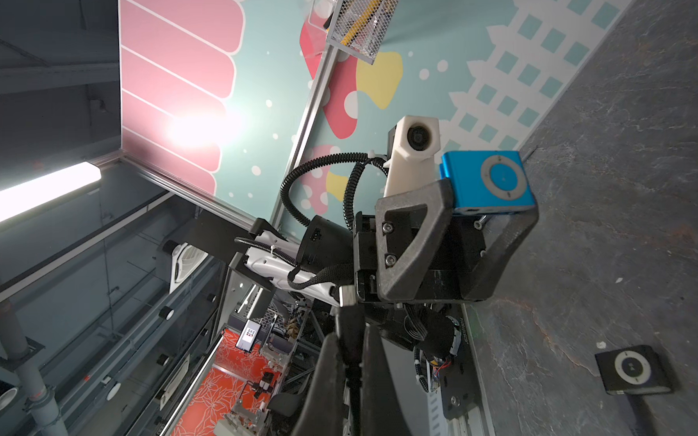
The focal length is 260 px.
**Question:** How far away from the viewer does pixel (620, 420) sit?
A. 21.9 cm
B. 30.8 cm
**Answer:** A. 21.9 cm

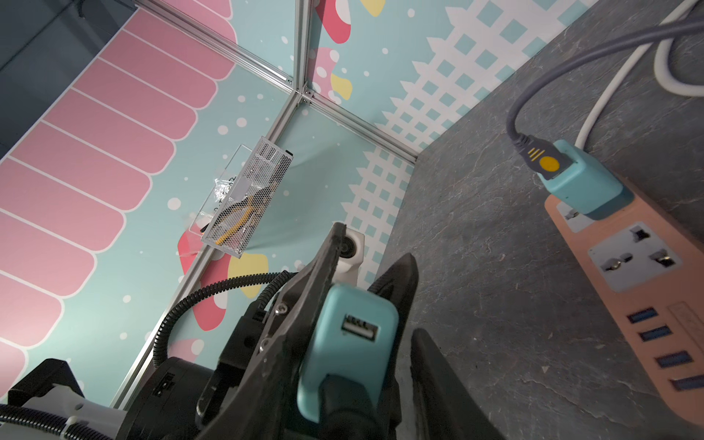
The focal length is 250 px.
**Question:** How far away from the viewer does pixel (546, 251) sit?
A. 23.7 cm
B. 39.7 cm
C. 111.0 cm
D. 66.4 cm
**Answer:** A. 23.7 cm

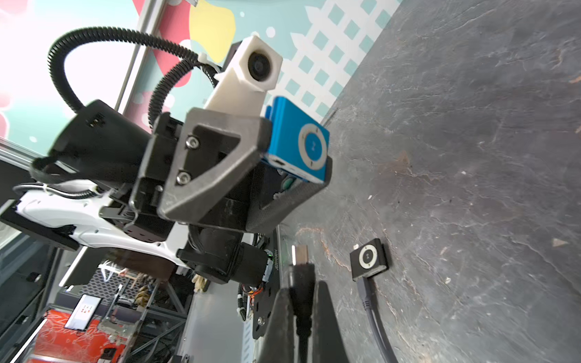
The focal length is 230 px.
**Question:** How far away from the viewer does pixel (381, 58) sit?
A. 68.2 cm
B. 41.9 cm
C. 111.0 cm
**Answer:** B. 41.9 cm

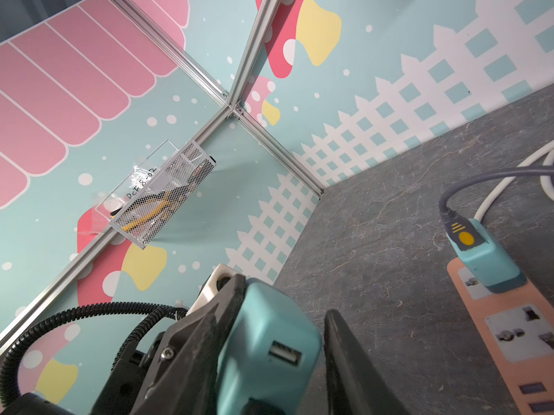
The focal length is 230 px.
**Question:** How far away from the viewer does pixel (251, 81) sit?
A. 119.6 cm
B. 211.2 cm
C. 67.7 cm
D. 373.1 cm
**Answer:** C. 67.7 cm

